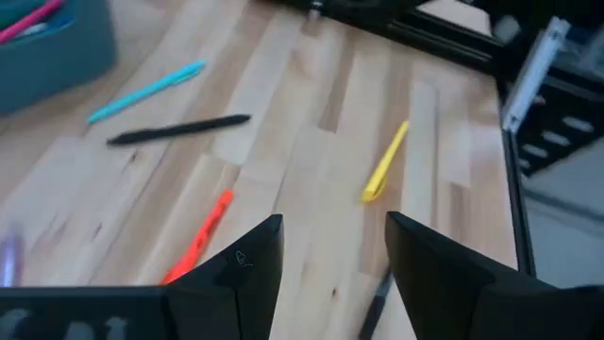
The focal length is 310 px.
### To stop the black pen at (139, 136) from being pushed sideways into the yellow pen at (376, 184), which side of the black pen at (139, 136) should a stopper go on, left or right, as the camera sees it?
right

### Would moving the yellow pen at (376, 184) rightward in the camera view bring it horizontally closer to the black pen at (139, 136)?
no

